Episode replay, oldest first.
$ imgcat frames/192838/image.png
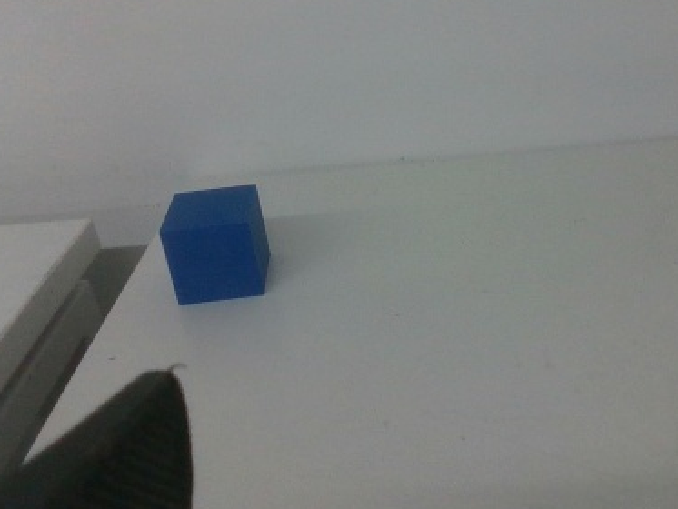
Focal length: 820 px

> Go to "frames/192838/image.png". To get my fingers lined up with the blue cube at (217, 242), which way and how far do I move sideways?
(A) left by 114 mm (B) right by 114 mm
A
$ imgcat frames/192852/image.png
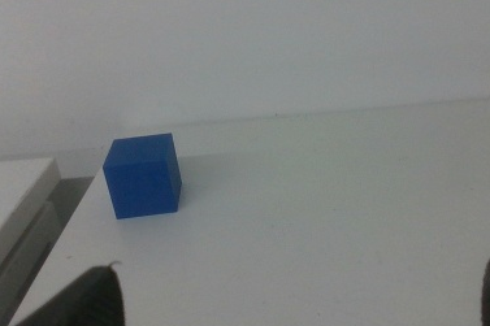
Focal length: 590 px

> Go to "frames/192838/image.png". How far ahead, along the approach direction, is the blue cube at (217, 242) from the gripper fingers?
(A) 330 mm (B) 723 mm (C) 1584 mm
A
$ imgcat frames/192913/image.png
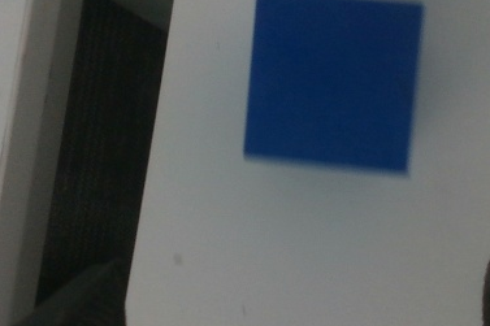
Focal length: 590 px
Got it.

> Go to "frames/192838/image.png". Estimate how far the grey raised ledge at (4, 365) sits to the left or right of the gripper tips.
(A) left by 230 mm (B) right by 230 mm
A
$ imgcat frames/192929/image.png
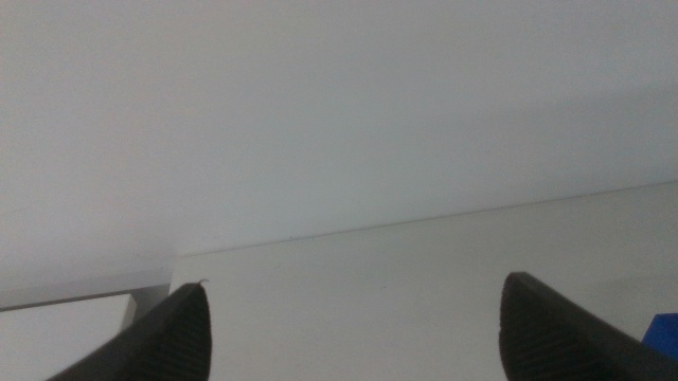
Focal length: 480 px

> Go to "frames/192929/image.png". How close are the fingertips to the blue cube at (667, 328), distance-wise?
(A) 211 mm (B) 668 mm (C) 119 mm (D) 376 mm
D
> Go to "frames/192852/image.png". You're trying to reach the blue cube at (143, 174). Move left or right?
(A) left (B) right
A
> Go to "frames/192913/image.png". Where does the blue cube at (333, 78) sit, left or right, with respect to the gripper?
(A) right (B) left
A
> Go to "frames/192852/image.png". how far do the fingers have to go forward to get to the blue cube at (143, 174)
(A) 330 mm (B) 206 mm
A
